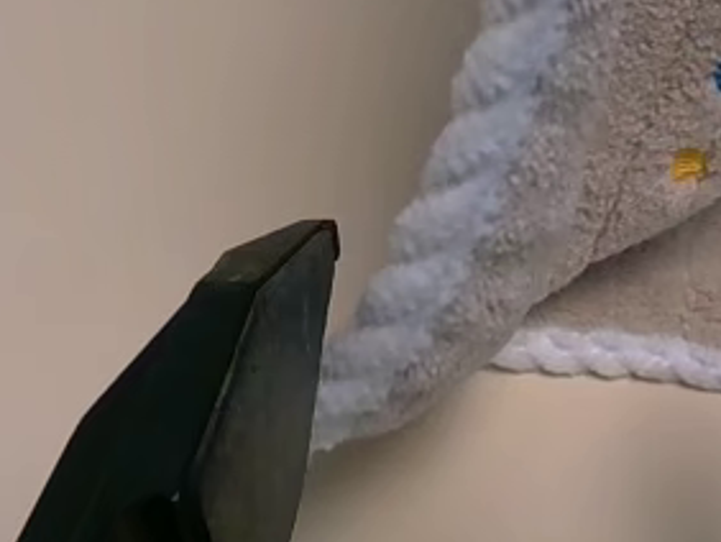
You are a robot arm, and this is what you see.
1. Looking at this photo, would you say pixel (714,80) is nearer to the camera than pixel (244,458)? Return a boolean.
false
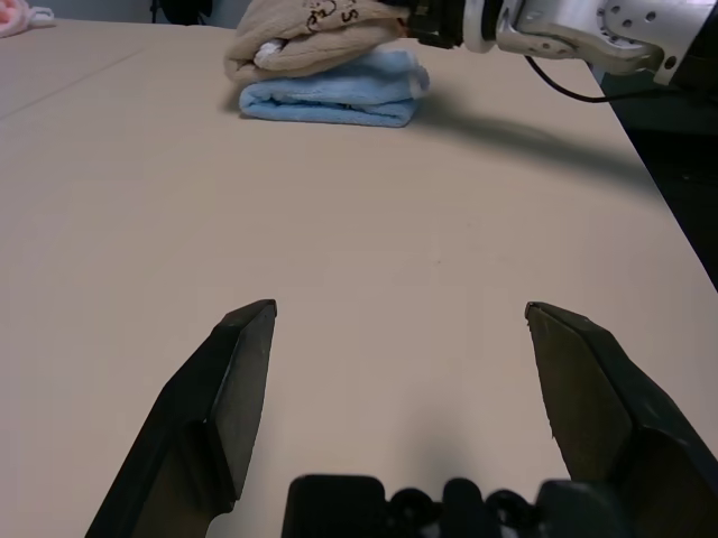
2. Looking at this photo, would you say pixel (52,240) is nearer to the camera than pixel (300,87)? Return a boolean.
true
